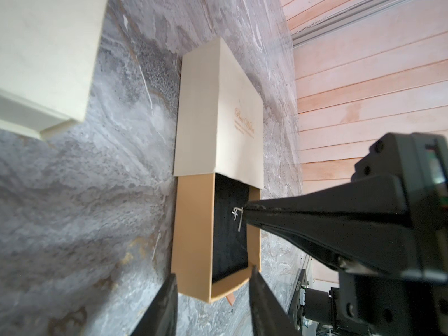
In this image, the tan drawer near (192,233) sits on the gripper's left.
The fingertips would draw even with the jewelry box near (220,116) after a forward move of 6 centimetres.
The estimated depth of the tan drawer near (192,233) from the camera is 12 centimetres.
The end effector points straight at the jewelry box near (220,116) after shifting 0 centimetres right and 6 centimetres up.
